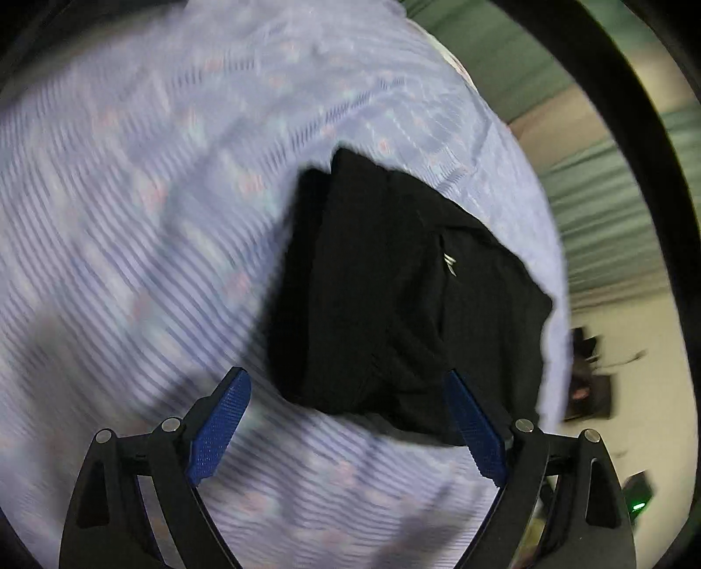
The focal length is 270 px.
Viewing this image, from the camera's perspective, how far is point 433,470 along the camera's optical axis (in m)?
0.176

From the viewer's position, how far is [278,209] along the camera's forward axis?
0.137 m

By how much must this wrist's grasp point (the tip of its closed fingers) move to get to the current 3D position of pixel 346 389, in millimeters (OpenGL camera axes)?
(0, -10, 5)

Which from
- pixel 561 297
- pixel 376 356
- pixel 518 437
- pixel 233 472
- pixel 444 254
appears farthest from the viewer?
pixel 561 297

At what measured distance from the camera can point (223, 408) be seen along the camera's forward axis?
77 millimetres

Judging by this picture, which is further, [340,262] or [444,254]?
[444,254]

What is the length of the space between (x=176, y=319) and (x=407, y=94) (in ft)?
1.117

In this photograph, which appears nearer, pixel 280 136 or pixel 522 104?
pixel 280 136

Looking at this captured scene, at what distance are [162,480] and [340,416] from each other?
10.8cm

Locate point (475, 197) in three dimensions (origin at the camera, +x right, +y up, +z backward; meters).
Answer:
(0.161, 0.127, -0.294)

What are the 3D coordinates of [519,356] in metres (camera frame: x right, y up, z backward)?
(0.202, -0.068, -0.262)

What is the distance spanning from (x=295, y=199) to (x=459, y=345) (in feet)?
0.529

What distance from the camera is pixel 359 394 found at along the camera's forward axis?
0.131m

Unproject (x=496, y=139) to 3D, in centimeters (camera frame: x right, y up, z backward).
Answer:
(37.6, 40.0, -51.5)

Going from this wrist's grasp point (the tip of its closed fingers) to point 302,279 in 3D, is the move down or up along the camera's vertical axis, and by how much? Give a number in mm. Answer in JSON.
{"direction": "up", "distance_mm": 45}

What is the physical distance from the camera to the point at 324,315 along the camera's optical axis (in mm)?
124

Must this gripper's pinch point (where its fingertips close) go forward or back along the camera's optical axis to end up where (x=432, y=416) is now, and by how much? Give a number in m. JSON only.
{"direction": "forward", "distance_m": 0.027}

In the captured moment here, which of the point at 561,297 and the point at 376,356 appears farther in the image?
the point at 561,297

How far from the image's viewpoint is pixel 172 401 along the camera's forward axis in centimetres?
9.1

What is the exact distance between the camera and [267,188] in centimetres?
13.5

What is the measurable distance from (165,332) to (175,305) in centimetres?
1.3

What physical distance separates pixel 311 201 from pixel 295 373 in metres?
0.096

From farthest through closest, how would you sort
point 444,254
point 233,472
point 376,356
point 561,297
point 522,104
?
point 522,104
point 561,297
point 444,254
point 376,356
point 233,472

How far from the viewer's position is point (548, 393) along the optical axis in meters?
0.429

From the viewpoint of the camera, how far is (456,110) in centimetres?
36.9

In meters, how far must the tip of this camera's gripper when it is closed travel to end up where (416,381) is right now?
0.048

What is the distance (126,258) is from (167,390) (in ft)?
0.199
